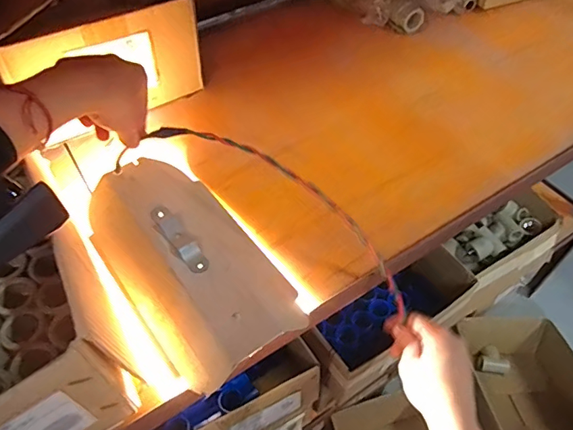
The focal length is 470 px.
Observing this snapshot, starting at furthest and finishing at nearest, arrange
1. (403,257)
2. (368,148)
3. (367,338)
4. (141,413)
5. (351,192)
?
(367,338), (368,148), (351,192), (403,257), (141,413)

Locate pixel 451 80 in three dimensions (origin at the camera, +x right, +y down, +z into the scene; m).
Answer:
(0.220, -0.179, 0.623)

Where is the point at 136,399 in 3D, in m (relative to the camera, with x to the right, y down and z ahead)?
(-0.110, 0.134, 0.341)

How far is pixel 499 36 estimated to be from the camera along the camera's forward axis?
670 millimetres

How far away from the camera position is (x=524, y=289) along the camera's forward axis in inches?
47.97

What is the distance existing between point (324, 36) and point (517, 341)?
87.0 centimetres

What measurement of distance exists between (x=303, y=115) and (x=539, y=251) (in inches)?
20.53

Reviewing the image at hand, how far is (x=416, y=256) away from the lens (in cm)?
45.0

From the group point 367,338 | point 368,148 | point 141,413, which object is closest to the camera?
point 141,413

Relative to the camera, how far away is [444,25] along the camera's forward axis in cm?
68.9

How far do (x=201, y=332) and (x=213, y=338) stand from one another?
0.01 metres

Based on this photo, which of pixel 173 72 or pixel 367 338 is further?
pixel 367 338

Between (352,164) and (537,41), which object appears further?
(537,41)

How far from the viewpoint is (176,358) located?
36.6cm

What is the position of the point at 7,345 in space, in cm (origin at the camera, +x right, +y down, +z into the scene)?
(-20.6, 9.6, 34.5)

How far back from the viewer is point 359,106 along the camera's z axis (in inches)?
23.53

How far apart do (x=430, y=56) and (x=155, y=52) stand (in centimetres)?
37.2

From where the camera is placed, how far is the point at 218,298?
36.9 centimetres

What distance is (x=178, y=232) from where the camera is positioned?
0.41 metres

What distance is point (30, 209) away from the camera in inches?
11.02

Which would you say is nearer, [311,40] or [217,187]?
[217,187]

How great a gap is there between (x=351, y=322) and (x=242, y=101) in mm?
333

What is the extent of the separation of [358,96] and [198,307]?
0.37m
